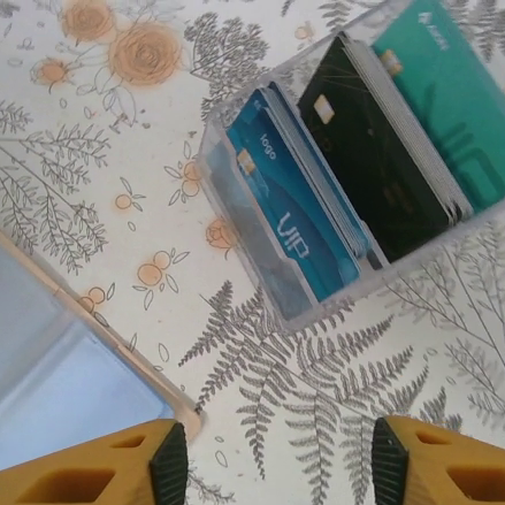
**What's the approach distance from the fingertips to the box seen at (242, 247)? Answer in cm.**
14.6 cm.

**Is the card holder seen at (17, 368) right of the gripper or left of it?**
Pretty sure it's left.

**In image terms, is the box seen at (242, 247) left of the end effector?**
yes

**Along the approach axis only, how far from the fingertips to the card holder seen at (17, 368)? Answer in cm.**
I'd say 11.6 cm.

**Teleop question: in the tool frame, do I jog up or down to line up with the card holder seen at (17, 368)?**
You'd move down.

